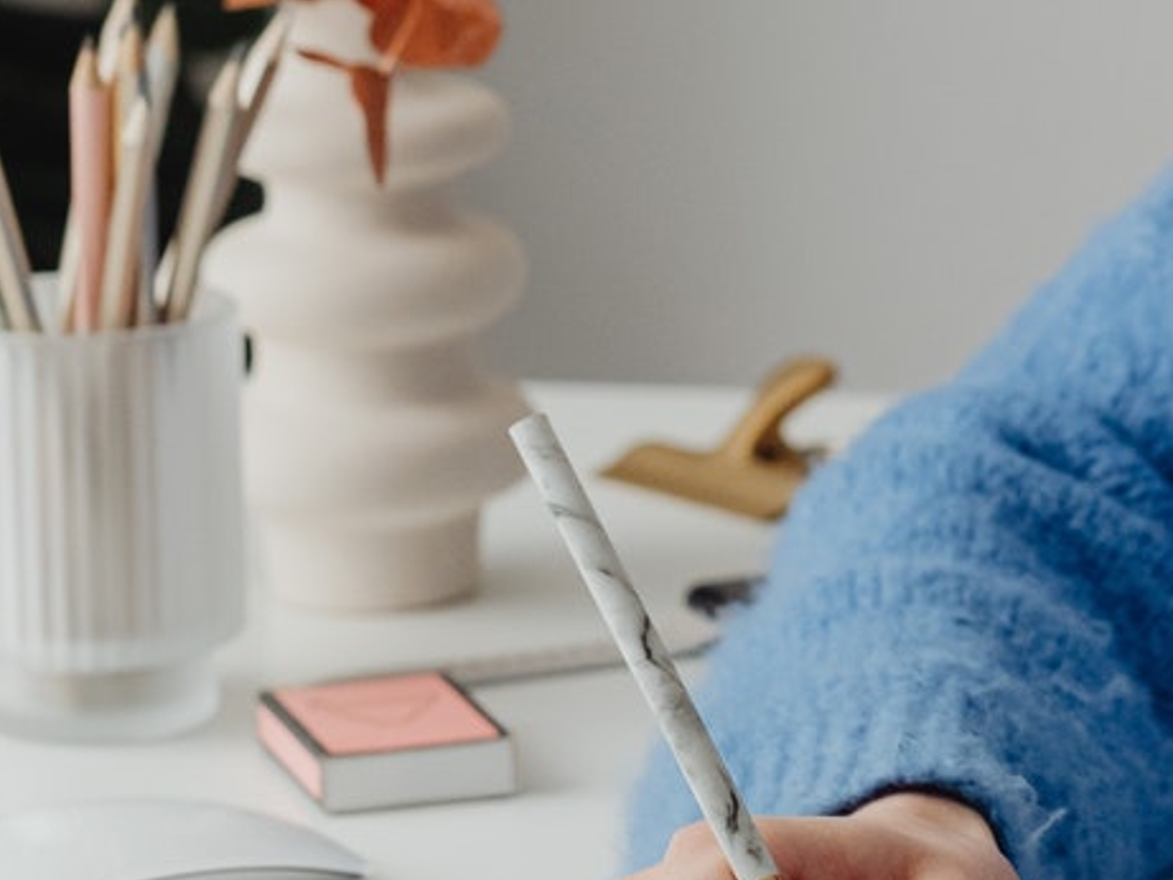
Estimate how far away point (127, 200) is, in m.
1.274
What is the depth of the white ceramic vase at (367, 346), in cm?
139.2
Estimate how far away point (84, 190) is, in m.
1.281
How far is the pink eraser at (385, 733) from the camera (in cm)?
122.9
